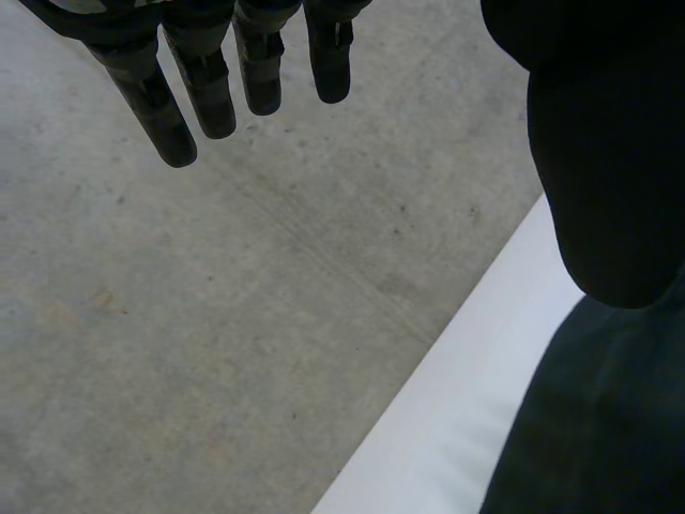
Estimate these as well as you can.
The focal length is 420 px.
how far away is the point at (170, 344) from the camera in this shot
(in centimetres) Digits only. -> 58.2
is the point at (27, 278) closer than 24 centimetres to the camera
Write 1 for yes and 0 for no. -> 0
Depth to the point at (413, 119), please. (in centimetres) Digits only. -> 69.5
